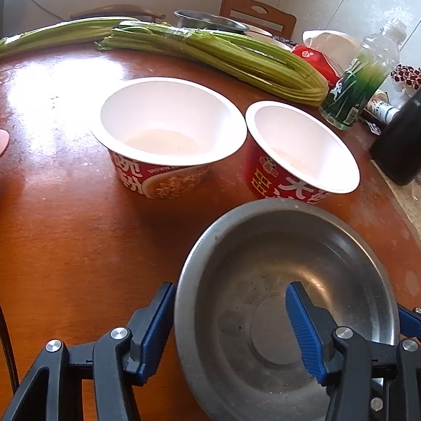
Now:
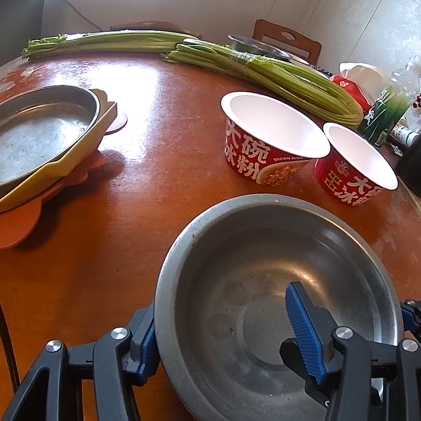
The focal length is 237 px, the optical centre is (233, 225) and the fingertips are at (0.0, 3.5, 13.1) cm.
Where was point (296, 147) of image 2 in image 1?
[208, 143]
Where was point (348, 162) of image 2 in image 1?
[274, 159]
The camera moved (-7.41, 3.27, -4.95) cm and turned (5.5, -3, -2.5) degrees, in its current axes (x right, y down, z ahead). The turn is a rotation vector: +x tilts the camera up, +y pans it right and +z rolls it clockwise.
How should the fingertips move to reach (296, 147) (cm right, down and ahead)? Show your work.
Match in image 1: (208, 143)
Lens distortion: small
Corrected for the turn = (208, 143) rotated by (-5.5, 3, 2.5) degrees = (224, 167)
Shift in x = 224 - 296 = -72 px
Pixels from centre = 224 - 233 = -9 px
Depth = (focal length × move right - pixels from centre × move ahead) / shift = (237 × (-7.41) - (-9) × (-4.95)) / (-72) = (-1756.17 - 44.55) / (-72) = -1800.72 / (-72) = 25.0 cm
Right of the camera ≈ 7.0 cm
Down from the camera ≈ -8.8 cm
Offset = (right, down, depth) - fingertips = (7.0, -8.8, 25.0) - (0.0, 3.5, 13.1) = (7.0, -12.3, 11.9) cm
Between the fingers? no
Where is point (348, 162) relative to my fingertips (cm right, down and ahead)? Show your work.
Match in image 1: (274, 159)
Lens distortion: too large to triangulate
Depth by eye ≈ 20.0 cm
Right of the camera ≈ 10.9 cm
Down from the camera ≈ -6.0 cm
Offset = (right, down, depth) - fingertips = (10.9, -6.0, 20.0) - (0.0, 3.5, 13.1) = (10.9, -9.5, 6.9) cm
Between the fingers? no
